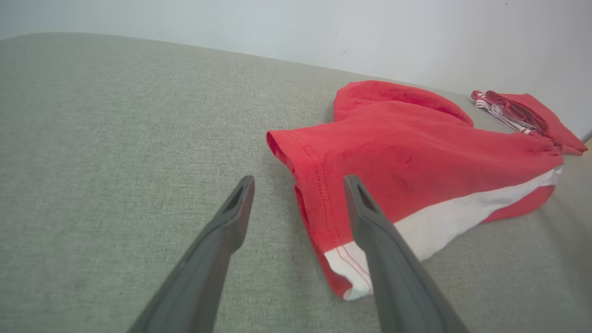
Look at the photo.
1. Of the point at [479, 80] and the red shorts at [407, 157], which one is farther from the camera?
Probably the point at [479, 80].
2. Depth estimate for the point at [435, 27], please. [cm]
Somewhere near 55.3 centimetres.
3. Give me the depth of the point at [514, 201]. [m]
Approximately 0.204 metres.
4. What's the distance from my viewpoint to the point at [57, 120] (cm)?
About 17.2 centimetres.
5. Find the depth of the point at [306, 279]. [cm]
13.9 centimetres from the camera.
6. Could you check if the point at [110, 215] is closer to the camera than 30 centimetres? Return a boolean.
True
